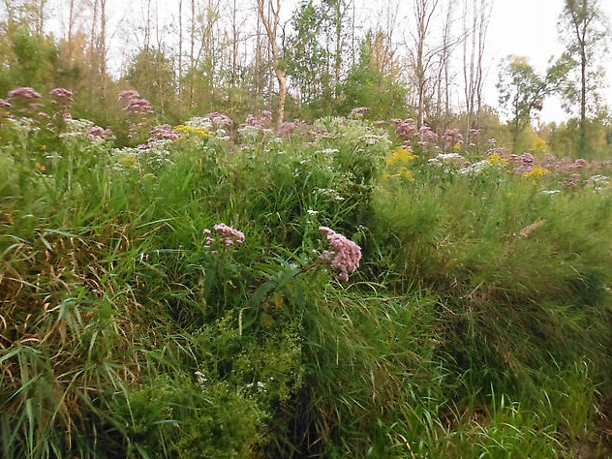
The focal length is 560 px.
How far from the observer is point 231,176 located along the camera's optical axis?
4.05 metres

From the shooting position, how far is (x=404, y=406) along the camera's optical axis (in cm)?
325

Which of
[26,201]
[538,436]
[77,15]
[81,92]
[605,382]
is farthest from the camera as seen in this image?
[77,15]

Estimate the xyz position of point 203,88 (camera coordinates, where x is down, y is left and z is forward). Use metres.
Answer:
(-4.80, 3.47, 19.41)

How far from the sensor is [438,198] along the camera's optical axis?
5069mm

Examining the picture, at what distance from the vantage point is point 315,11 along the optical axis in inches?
600

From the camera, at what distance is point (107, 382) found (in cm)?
248

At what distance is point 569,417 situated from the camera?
13.4ft

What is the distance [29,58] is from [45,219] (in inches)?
512

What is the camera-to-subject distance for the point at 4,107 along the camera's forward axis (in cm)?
381

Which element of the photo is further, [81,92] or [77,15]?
[77,15]

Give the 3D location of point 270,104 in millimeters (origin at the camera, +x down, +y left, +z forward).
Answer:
(-4000, 1113, 18026)

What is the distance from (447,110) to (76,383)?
2114 cm

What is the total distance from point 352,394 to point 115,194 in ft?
5.97

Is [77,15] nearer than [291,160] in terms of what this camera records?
No

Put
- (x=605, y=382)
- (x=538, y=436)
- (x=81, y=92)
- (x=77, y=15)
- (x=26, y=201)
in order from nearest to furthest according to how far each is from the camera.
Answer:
(x=26, y=201) → (x=538, y=436) → (x=605, y=382) → (x=81, y=92) → (x=77, y=15)

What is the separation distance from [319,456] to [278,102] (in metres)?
14.5

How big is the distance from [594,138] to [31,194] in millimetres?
22104

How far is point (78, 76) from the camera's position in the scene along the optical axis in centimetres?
1516

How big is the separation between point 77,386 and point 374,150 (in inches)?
113

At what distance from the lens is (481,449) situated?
327cm

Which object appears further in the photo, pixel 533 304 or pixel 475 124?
pixel 475 124

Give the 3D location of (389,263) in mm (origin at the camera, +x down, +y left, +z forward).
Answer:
(254, -619, 4075)
